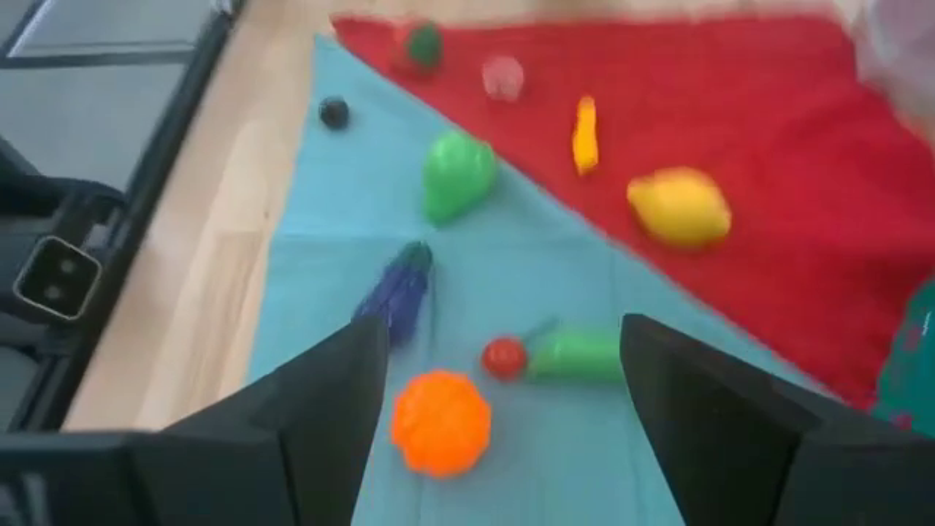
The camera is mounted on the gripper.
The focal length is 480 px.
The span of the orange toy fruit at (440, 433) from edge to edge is 4.9 cm.
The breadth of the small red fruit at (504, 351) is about 2.5 cm.
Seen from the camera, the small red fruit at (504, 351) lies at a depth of 26.3 cm.
